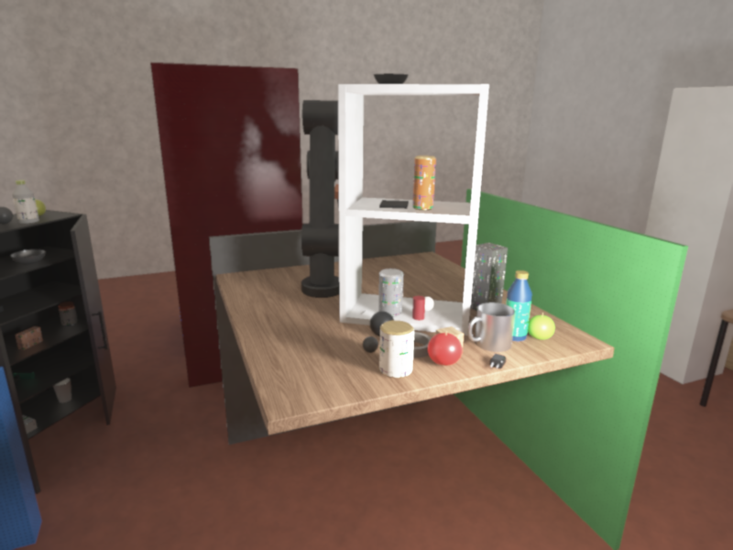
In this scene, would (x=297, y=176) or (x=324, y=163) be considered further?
(x=297, y=176)

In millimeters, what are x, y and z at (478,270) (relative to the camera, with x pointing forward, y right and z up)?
(1423, 324, 12)

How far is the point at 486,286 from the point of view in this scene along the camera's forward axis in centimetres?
141.1

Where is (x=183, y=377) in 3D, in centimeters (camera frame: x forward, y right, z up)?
(246.8, -91.6, -51.2)

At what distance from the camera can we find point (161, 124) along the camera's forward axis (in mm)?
1989

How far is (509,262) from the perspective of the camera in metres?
1.843

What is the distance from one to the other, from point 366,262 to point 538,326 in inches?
31.77

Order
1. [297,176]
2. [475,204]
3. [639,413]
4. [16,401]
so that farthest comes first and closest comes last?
[297,176] → [16,401] → [639,413] → [475,204]

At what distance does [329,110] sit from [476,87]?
519 mm

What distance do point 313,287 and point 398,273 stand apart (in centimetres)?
32.0

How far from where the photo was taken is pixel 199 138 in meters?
2.057

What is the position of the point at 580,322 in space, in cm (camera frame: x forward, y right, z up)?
(154.9, 67.3, -14.8)

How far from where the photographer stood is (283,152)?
220.3cm

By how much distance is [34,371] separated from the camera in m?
2.163

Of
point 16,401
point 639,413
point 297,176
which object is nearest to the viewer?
point 639,413

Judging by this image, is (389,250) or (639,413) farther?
(389,250)

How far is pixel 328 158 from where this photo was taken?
4.930 ft

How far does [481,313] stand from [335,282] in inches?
21.02

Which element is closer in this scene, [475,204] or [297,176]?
[475,204]

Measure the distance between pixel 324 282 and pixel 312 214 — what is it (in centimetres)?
21.9

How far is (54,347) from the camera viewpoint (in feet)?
7.648

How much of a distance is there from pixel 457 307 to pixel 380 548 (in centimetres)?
78.5

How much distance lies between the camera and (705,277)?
2286 millimetres
